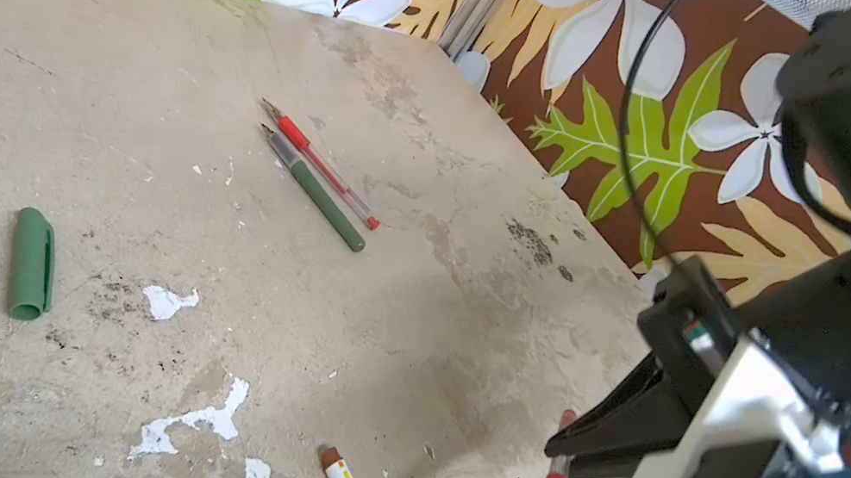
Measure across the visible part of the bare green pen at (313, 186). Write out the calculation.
Physical size ≈ 12.6 cm
Edges: (263, 124), (363, 248)
Size in pixels = √((363 - 263)² + (248 - 124)²) = 159 px
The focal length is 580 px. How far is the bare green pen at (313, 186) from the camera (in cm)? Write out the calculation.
Depth = focal length × physical size / size in pixels = 580 × 12.6 / 159 = 46.0 cm
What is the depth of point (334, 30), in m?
0.65
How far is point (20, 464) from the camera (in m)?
0.23
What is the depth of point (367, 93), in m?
0.59
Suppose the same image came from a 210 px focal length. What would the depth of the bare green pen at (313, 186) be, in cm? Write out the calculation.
Depth = focal length × physical size / size in pixels = 210 × 12.6 / 159 = 16.6 cm
